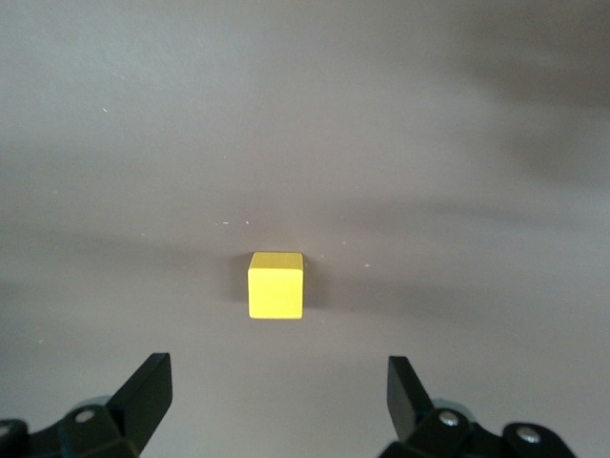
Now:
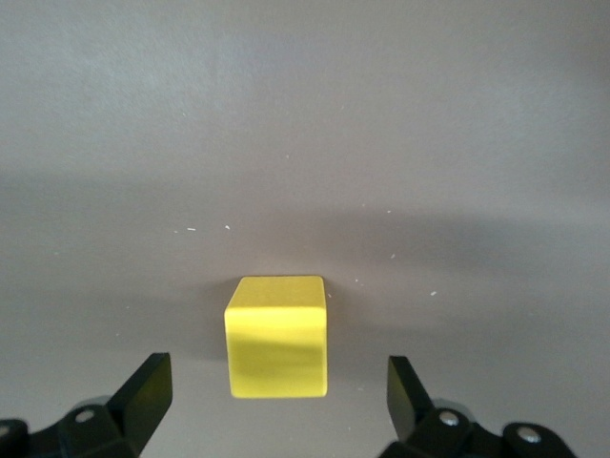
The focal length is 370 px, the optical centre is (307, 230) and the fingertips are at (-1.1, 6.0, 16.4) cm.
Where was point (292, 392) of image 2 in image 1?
[283, 315]
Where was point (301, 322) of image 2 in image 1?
[289, 277]
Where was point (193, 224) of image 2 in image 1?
[218, 212]
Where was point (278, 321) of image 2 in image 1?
[277, 276]
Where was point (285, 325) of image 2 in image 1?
[281, 279]
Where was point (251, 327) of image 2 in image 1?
[262, 279]
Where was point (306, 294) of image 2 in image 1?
[292, 262]
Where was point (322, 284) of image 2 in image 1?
[301, 258]
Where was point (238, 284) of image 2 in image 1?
[253, 256]
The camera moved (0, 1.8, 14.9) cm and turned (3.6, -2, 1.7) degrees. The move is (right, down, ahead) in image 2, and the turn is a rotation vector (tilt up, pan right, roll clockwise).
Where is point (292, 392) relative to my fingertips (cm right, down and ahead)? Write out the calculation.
Same point in image 1: (283, 315)
Lens distortion: small
Corrected for the turn = (283, 315) rotated by (-3.6, 2, -1.7) degrees = (299, 340)
Parallax in y = 340 − 392 = -52 px
Pixels from centre = 340 − 230 = 110 px
Depth = (focal length × move down − pixels from centre × move ahead) / parallax = (370 × 1.8 − 110 × 14.9) / (-52) = (666 − 1639) / (-52) = -973 / (-52) = 18.7 cm
Right of the camera = (x − centre x) × depth / focal length = (292 − 307) × 18.7 / 370 = -0.8 cm
Down from the camera = (y − centre y) × depth / focal length = (392 − 230) × 18.7 / 370 = 8.2 cm
From the fingertips = (right, down, depth) − fingertips = (-0.8, 8.2, 18.7) − (-1.1, 6.0, 16.4) = (0.3, 2.2, 2.3) cm
Between the fingers? no
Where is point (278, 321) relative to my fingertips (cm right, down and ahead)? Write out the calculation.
Same point in image 1: (277, 276)
Lens distortion: small
Corrected for the turn = (277, 276) rotated by (-3.6, 2, -1.7) degrees = (291, 300)
Parallax in y = 300 − 321 = -21 px
Pixels from centre = 300 − 230 = 70 px
Depth = (focal length × move down − pixels from centre × move ahead) / parallax = (370 × 1.8 − 70 × 14.9) / (-21) = (666 − 1043) / (-21) = -377 / (-21) = 18.0 cm
Right of the camera = (x − centre x) × depth / focal length = (278 − 307) × 18.0 / 370 = -1.4 cm
Down from the camera = (y − centre y) × depth / focal length = (321 − 230) × 18.0 / 370 = 4.4 cm
From the fingertips = (right, down, depth) − fingertips = (-1.4, 4.4, 18.0) − (-1.1, 6.0, 16.4) = (-0.3, -1.6, 1.6) cm
Between the fingers? no
